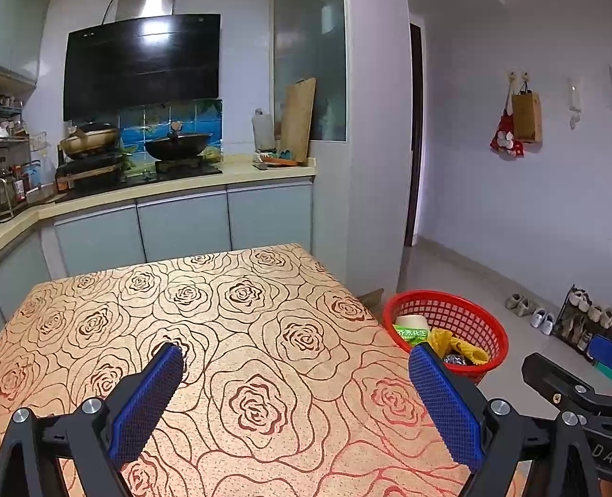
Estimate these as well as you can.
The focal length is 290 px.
**Question:** Of the basket at [459, 313] and the rose-patterned tablecloth at [224, 322], which has the smaller depth?
**Answer:** That's the rose-patterned tablecloth.

**Question:** Of the surface at [413, 285] and the surface at [304, 19], which has the smaller depth?
**Answer:** That's the surface at [304, 19].

**Question:** Of the surface at [256, 230] and the surface at [404, 103], which has the smaller depth?
**Answer:** That's the surface at [404, 103].

